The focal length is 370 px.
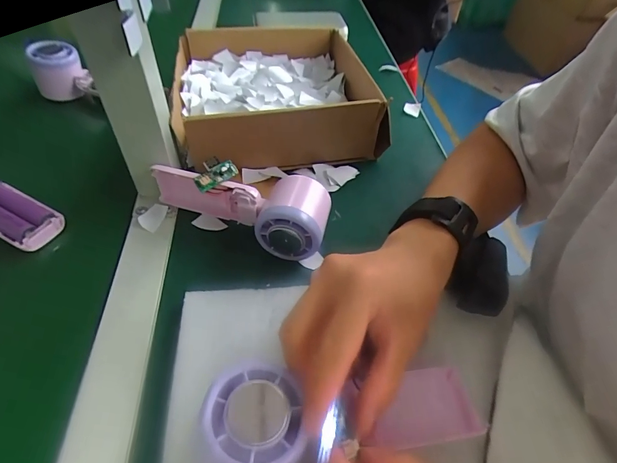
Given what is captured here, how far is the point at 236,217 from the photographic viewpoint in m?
0.35

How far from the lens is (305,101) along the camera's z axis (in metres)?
0.44

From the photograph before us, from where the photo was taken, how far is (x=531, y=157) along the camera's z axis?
322 mm

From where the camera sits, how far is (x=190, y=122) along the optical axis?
0.34m

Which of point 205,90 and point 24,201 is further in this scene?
point 205,90

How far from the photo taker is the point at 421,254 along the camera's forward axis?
0.784ft

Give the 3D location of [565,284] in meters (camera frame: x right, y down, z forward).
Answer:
(0.172, 0.035, 0.250)

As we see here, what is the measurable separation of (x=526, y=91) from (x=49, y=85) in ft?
1.79

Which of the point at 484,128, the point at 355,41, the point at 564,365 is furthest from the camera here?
the point at 355,41

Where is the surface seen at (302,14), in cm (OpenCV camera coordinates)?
(-0.9, -33.2, 57.3)

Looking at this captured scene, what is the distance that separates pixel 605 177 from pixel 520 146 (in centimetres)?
9.0

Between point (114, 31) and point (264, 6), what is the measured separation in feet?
2.35

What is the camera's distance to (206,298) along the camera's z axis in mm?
288

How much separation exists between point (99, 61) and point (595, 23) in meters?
2.67

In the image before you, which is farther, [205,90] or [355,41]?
[355,41]

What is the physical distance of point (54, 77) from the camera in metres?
0.46

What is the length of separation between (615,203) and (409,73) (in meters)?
1.31

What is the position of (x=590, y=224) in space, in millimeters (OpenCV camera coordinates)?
(179, -5, 238)

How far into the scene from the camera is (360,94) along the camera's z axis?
1.680 ft

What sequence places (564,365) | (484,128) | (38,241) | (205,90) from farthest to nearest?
(205,90)
(484,128)
(38,241)
(564,365)

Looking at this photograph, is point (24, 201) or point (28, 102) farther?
point (28, 102)

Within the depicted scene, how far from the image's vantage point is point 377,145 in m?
0.41

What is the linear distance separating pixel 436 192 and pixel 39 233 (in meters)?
0.35
